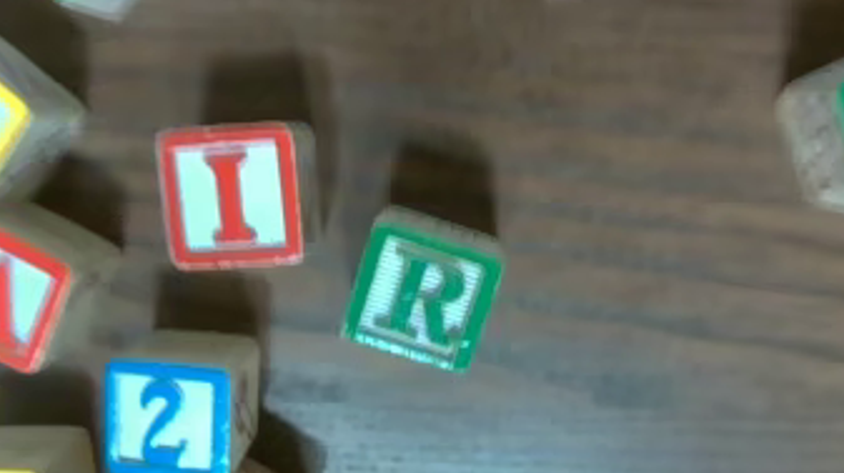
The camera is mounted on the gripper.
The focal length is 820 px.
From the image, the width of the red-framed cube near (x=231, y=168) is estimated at 0.032 metres.
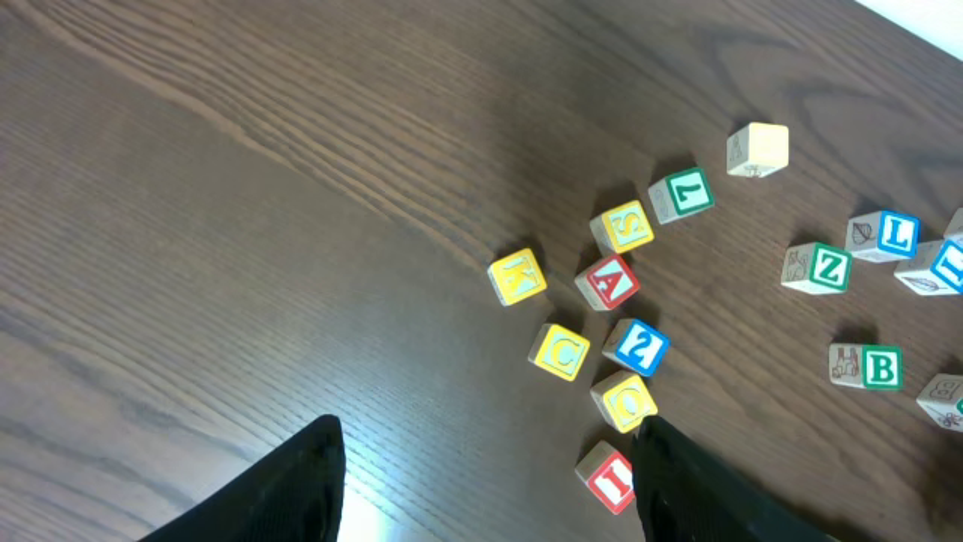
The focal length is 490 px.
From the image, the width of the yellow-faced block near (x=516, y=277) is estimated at 0.031 metres.
